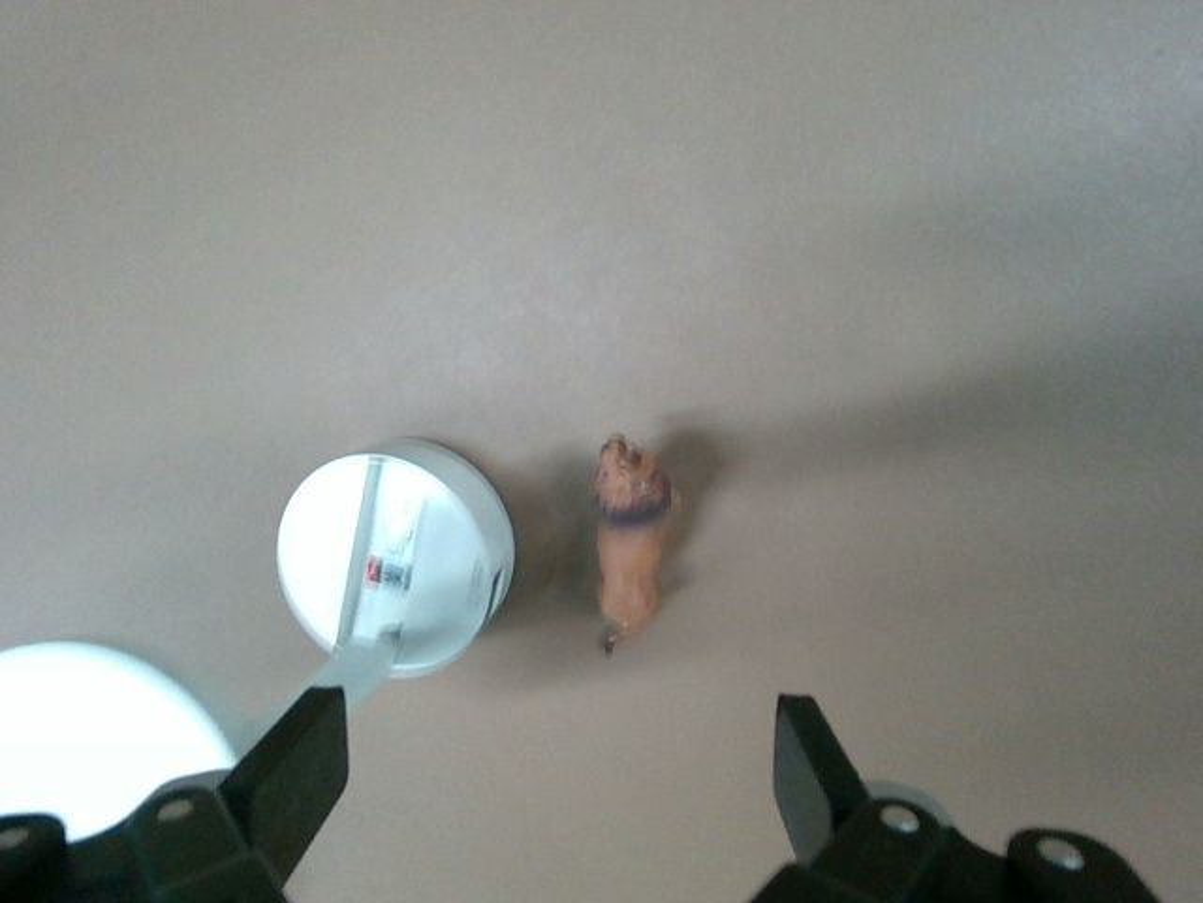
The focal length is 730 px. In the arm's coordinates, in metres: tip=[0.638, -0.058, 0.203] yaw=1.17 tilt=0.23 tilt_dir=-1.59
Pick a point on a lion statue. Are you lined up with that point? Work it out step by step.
Lion statue: at (630, 537)
Where the gripper would land: (658, 543)
Offset right in the picture ~ -0.010 m
Offset up in the picture ~ 0.004 m
Picture right, in the arm's axes = (cos(yaw), sin(yaw)) = (cos(1.17), sin(1.17)) = (0.390, 0.921)
Picture up, in the arm's axes = (-sin(yaw), cos(yaw)) = (-0.921, 0.390)
Move = offset right * picture right + offset up * picture up = -0.010 * (0.390, 0.921) + 0.004 * (-0.921, 0.390) = (-0.008, -0.008) m
New position = tip + move = (0.638, -0.058) + (-0.008, -0.008) = (0.630, -0.066) m
Distance to move = sqrt((-0.008)**2 + (-0.008)**2) = 0.011 m
Lined up (within 0.02 m)? 0.011 < 0.02, so yes
